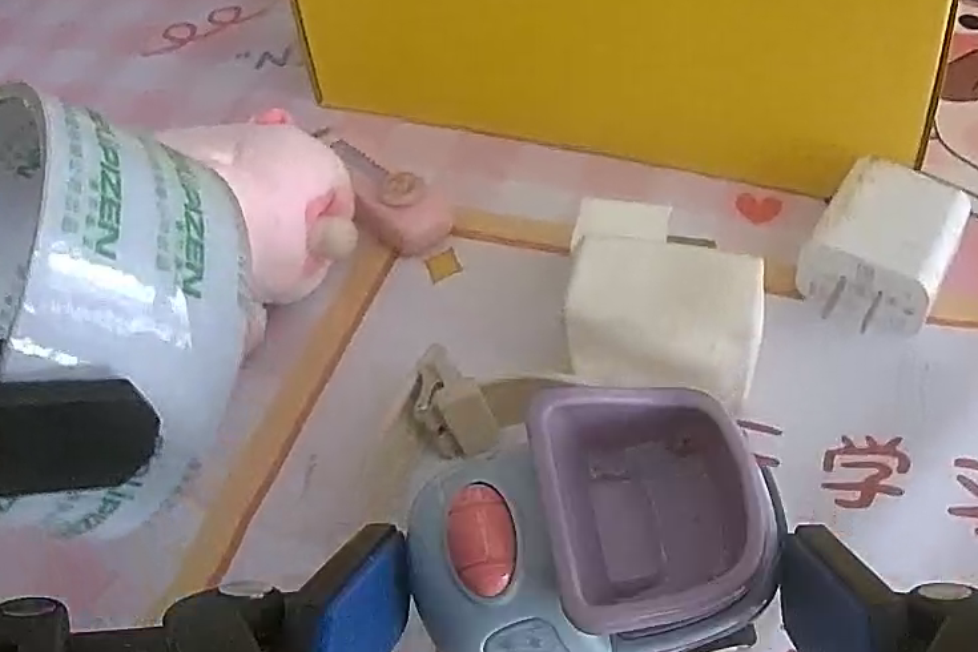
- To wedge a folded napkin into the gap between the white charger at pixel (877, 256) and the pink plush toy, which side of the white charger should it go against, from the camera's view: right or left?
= left
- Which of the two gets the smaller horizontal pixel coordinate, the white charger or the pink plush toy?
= the pink plush toy
